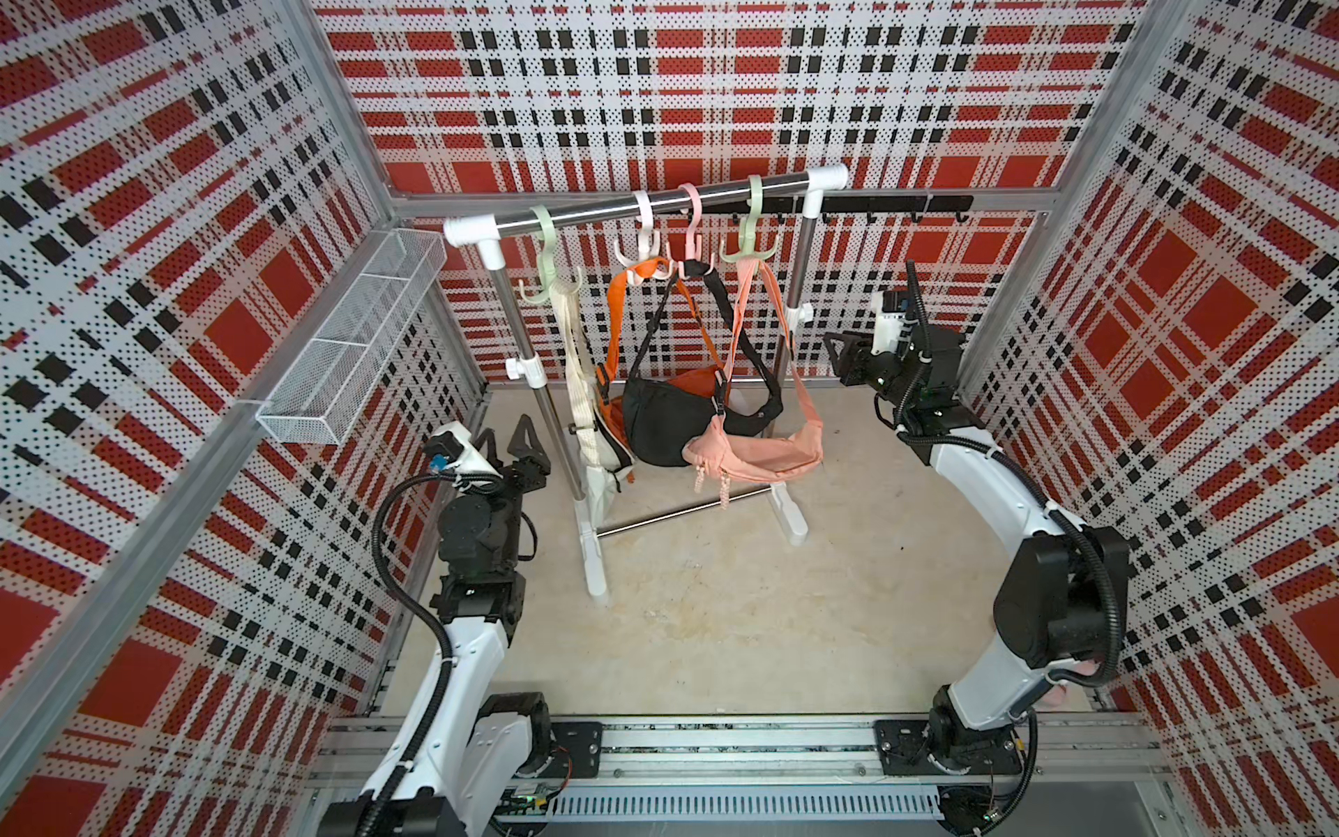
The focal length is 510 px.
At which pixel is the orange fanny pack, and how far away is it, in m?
(613, 404), 0.834 m
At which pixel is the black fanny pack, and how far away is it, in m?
(660, 421), 0.834 m
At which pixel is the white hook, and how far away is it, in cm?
(648, 243), 64.6 cm
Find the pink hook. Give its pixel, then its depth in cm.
(694, 250), 65.0 cm
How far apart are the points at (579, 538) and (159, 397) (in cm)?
57.8
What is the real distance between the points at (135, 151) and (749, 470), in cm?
79.3
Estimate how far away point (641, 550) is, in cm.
96.1
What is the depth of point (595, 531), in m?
0.942
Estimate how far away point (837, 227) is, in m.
0.977
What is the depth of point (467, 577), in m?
0.594
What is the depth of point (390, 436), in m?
0.939
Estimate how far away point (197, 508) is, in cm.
54.7
